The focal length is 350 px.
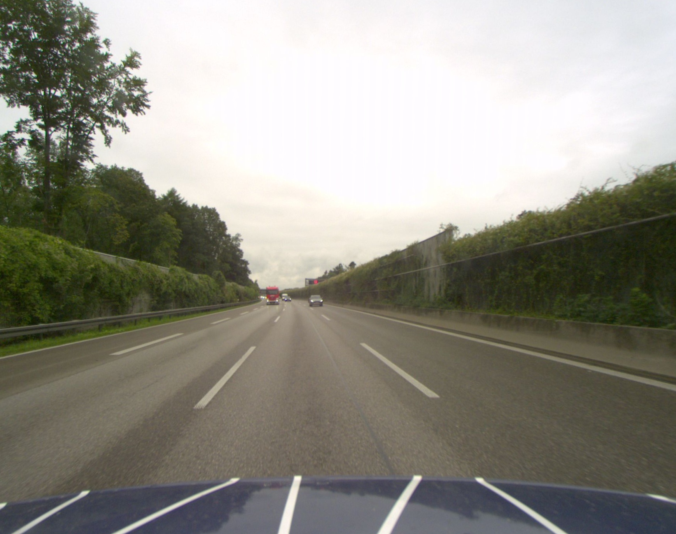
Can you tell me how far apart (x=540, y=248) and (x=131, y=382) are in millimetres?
11190

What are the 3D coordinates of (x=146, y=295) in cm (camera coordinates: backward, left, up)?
(-2554, 1477, -218)

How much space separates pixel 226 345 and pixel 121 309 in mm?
13297

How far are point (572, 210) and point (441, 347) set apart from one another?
4.78 metres

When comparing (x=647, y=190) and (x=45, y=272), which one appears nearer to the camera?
(x=647, y=190)

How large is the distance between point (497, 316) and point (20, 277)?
57.3 feet

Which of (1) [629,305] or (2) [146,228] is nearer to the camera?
(1) [629,305]

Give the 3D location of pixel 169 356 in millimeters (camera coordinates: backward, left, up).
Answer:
(-9796, 5045, -2637)

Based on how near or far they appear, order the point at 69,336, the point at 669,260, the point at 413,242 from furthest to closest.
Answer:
1. the point at 413,242
2. the point at 69,336
3. the point at 669,260

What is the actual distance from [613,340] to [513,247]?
477cm

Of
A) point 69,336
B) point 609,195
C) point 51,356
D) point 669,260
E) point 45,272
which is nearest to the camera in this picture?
point 669,260

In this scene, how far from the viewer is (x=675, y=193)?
24.0ft

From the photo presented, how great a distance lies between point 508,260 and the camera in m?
12.7

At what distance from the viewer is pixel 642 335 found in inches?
280

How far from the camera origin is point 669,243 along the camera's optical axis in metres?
7.85

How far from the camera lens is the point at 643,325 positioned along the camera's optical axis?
7454 millimetres

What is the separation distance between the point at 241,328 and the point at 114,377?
36.0 feet

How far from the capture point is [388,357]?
9205 millimetres

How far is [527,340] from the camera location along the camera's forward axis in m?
10.2

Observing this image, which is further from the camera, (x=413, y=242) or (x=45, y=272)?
(x=413, y=242)

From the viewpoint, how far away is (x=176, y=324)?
21.3 meters

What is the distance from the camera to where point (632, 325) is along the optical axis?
7633 millimetres

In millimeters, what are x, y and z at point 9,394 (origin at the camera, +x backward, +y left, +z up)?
(-5731, 6109, -2358)
